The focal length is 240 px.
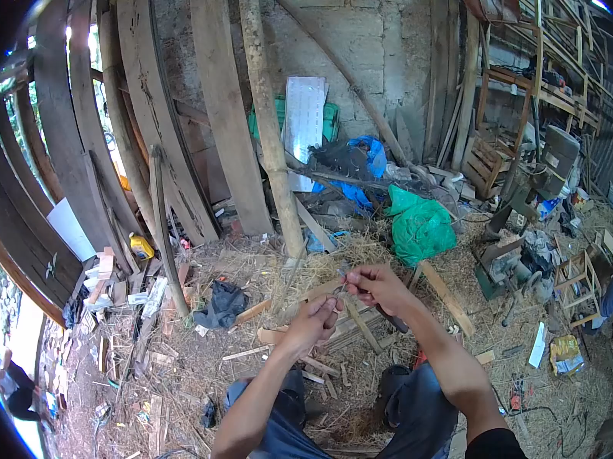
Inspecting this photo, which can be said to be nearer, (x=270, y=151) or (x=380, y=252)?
(x=270, y=151)

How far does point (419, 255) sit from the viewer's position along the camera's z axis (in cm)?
92.5

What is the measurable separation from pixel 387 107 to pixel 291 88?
634 millimetres

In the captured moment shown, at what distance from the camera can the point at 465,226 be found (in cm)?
103.6

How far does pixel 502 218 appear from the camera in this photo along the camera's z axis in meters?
0.723

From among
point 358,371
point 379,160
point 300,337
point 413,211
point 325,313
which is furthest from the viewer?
point 379,160

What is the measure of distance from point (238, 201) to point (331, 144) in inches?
21.35

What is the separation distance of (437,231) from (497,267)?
0.325 meters

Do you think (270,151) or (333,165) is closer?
(270,151)

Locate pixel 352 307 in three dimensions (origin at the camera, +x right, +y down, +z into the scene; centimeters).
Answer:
(13.7, 23.4, 67.6)

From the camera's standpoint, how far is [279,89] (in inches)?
46.76

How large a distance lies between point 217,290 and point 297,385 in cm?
52.9

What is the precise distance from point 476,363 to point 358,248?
0.754 meters

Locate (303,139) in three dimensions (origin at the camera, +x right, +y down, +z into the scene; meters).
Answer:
(-0.022, -0.500, 1.248)

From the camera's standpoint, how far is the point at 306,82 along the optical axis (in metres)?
1.136

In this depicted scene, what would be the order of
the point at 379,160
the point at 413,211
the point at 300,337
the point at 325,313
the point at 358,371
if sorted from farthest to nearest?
1. the point at 379,160
2. the point at 413,211
3. the point at 358,371
4. the point at 325,313
5. the point at 300,337

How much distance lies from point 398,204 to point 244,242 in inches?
31.50

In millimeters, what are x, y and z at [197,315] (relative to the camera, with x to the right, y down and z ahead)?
(-490, 379, 924)

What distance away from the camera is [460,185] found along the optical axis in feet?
4.247

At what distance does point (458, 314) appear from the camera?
0.752 m

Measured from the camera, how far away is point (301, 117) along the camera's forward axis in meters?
1.212

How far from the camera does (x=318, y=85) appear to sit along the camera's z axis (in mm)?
1145

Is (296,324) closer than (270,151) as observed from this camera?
Yes
